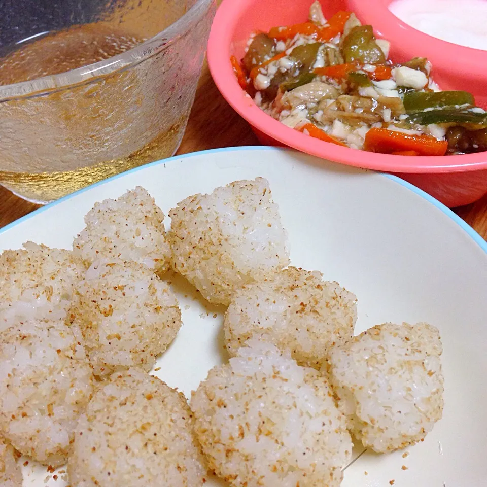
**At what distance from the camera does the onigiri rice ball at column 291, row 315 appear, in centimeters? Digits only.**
21.1

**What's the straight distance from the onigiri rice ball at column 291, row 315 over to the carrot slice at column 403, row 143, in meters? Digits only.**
0.081

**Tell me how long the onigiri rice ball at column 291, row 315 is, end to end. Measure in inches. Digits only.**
1.5

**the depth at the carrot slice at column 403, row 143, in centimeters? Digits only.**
25.5

